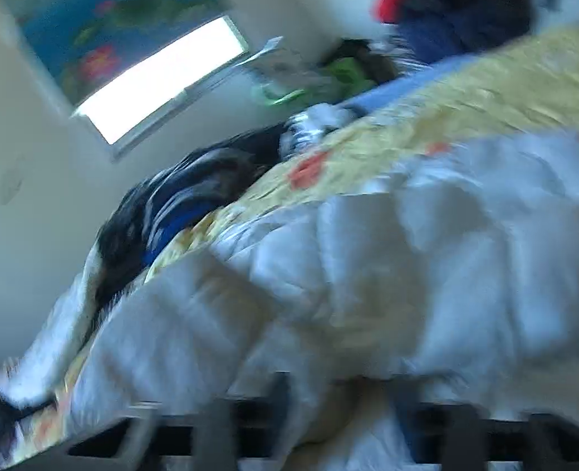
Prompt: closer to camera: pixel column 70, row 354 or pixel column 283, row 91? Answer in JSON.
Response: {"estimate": "pixel column 70, row 354"}

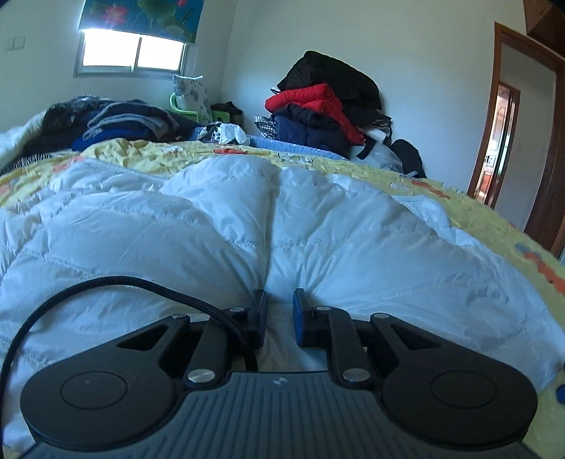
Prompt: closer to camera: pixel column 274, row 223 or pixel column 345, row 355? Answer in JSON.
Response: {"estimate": "pixel column 345, row 355"}

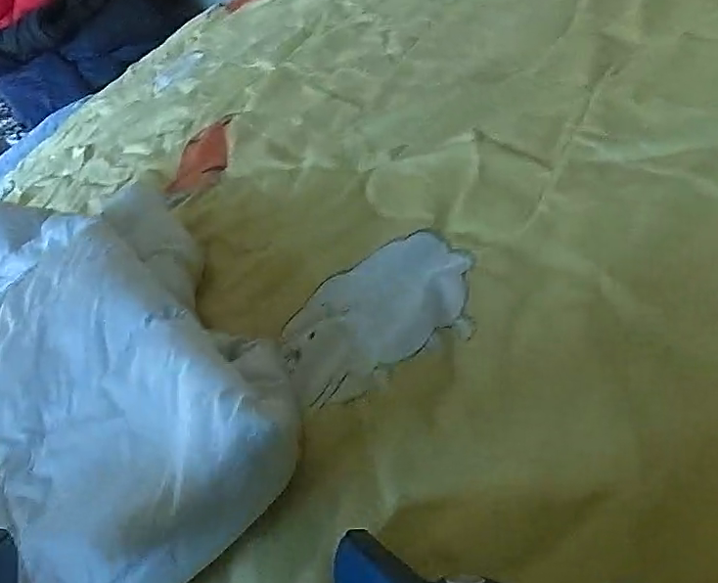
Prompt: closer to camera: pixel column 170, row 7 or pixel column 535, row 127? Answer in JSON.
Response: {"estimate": "pixel column 535, row 127"}

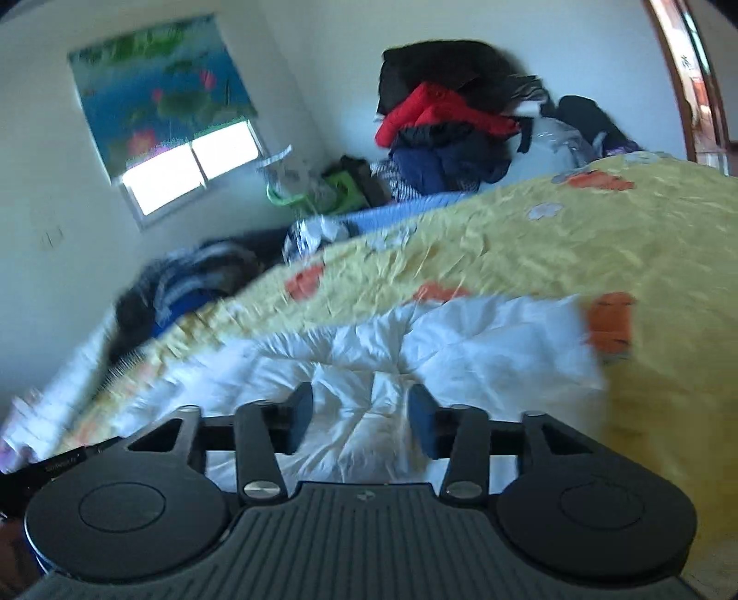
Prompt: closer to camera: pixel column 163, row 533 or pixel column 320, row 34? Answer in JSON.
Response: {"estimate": "pixel column 163, row 533"}

